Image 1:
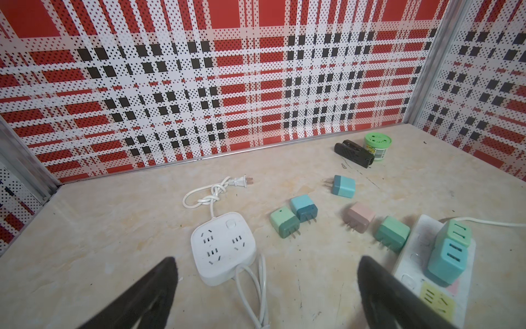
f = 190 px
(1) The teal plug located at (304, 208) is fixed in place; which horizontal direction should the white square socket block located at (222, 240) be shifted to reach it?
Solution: right
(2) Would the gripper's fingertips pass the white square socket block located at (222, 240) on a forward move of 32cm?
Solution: Yes.
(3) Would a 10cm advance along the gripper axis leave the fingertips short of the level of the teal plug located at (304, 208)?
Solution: Yes.
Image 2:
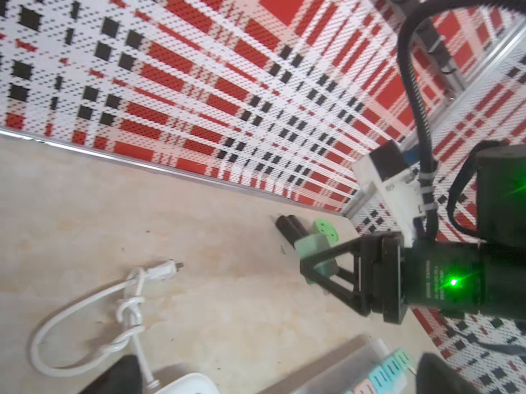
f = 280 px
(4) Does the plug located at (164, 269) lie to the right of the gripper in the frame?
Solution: No.
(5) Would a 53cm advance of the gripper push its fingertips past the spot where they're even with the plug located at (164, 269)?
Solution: Yes.
